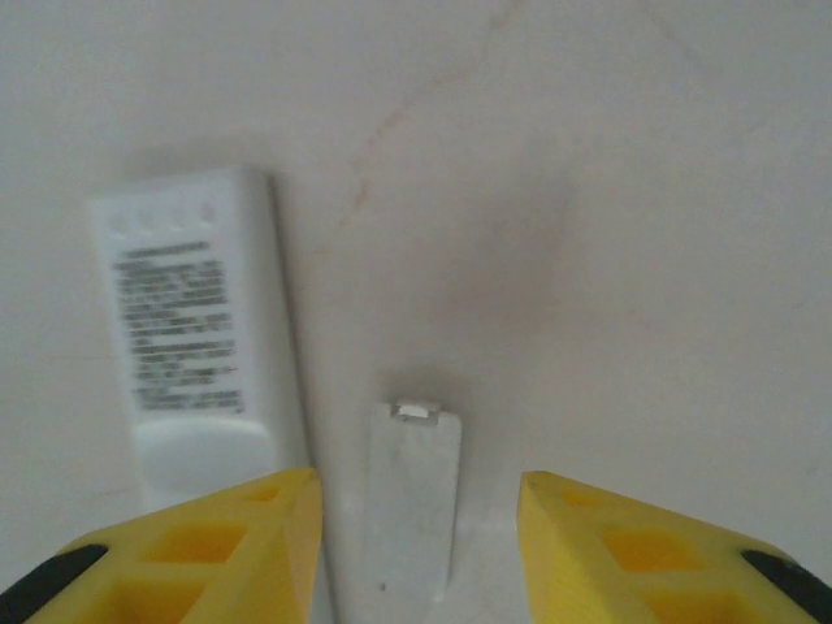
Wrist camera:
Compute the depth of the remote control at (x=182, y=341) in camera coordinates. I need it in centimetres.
Close to 13.0 centimetres.

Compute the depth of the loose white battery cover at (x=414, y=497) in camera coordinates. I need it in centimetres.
Close to 14.0 centimetres.

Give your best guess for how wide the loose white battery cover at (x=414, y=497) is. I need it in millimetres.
It measures about 24 millimetres.

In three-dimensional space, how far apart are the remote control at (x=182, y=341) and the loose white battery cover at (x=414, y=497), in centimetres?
It's about 7.4 centimetres.

